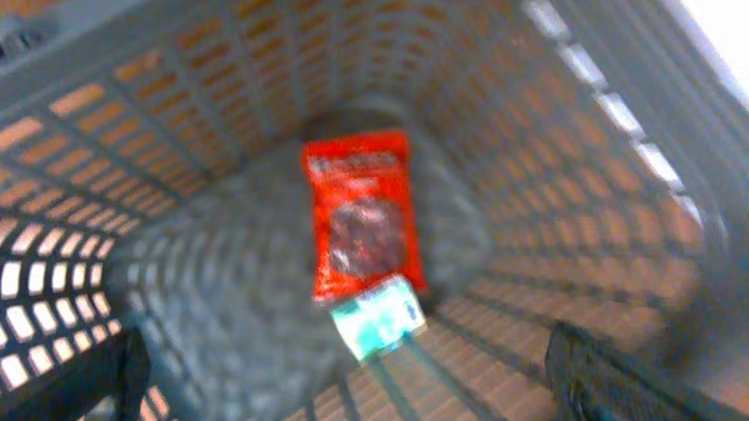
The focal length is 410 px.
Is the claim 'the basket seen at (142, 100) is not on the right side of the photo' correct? Yes
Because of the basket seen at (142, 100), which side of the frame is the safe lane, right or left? Right
